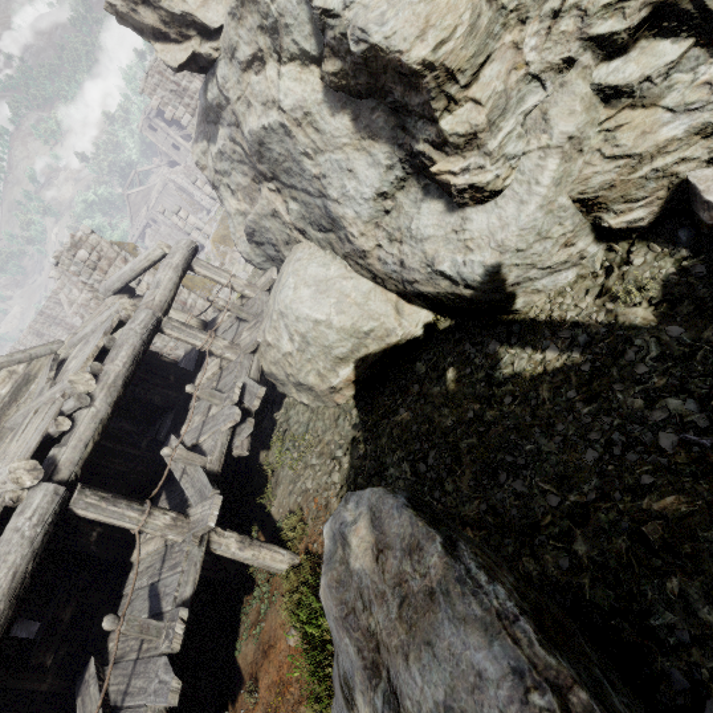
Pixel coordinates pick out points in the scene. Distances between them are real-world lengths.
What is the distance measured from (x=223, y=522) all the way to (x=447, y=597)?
851 cm

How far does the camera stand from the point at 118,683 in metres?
5.86

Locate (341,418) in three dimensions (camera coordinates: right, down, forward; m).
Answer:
(-0.34, 1.28, 8.79)

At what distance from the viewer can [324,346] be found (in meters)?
8.13

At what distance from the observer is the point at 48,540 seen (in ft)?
18.1

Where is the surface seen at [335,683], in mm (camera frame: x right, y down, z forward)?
(-169, 2560, 3321)

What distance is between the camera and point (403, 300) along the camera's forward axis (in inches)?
307

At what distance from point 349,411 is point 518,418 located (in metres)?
3.81

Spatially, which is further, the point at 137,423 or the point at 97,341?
the point at 137,423

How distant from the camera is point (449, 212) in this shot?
5905 mm

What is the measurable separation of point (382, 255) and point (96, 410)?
18.1ft

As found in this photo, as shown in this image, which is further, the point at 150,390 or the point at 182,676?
the point at 150,390

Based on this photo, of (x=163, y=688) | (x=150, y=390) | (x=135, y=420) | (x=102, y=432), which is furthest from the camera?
(x=135, y=420)

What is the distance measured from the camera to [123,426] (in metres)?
12.6

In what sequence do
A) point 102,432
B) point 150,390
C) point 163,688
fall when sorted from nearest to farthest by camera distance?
point 163,688
point 102,432
point 150,390

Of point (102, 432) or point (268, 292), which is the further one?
point (268, 292)

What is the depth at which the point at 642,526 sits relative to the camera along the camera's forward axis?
13.5 feet

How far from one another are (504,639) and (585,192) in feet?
15.8

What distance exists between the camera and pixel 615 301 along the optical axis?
17.5 feet

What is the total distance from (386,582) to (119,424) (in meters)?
12.2

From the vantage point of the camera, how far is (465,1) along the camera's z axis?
4.37 meters

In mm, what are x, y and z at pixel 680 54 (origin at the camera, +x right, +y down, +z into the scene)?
(3102, -2900, 4236)

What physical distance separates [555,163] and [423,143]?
1.62 metres
